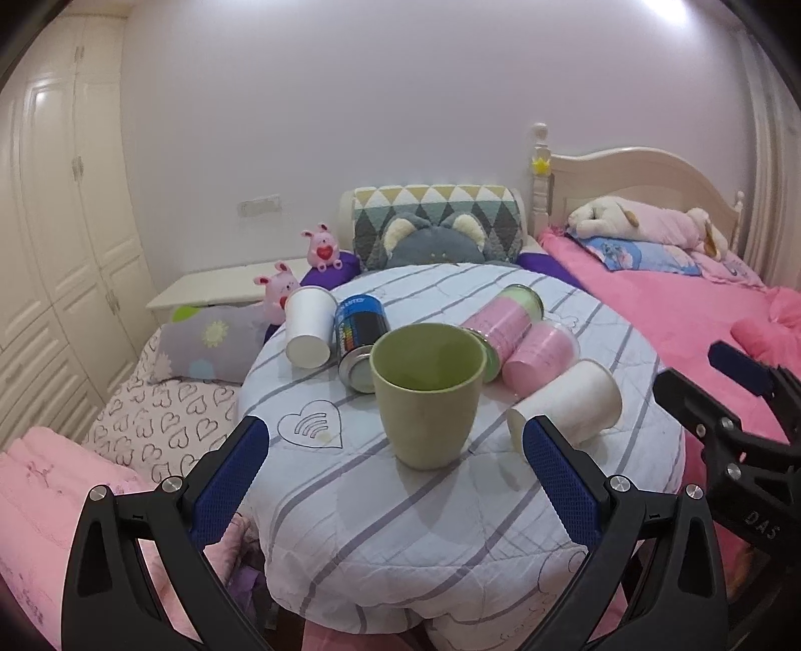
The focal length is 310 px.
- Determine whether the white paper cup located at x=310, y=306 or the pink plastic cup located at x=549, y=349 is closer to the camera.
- the pink plastic cup
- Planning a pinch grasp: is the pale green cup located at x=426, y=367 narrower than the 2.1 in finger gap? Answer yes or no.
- no
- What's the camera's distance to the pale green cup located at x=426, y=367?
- 0.246 m
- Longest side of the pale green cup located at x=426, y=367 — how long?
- 0.114 m
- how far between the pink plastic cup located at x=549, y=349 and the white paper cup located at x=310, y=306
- 0.274 m
